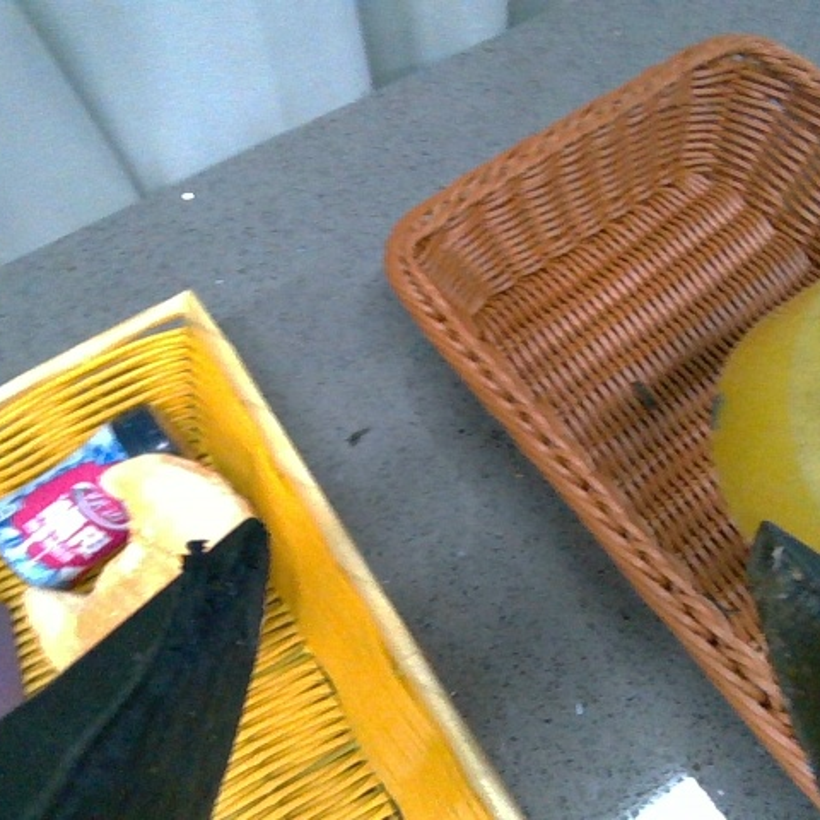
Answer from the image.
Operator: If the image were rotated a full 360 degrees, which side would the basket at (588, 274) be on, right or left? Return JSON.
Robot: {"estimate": "right"}
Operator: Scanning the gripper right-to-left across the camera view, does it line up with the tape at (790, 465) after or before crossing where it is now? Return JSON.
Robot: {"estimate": "before"}
